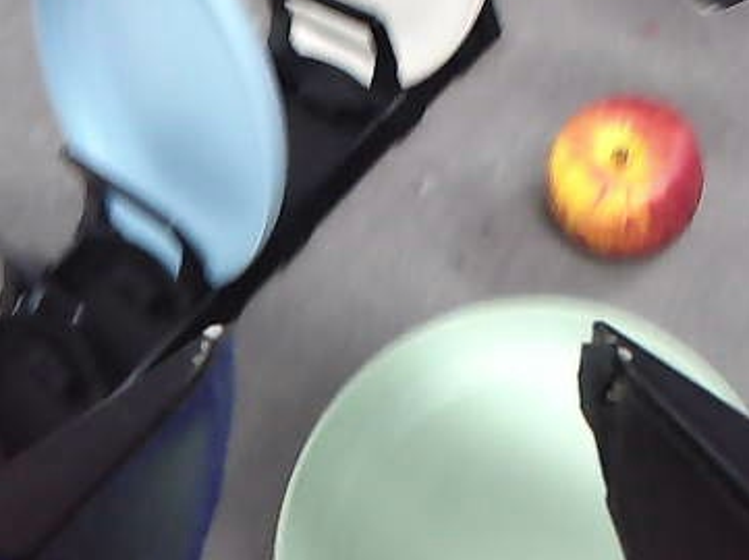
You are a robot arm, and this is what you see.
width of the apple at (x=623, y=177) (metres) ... 0.07
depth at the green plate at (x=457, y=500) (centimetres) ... 41
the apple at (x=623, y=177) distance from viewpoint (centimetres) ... 42
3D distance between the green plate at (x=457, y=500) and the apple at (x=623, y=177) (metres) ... 0.16
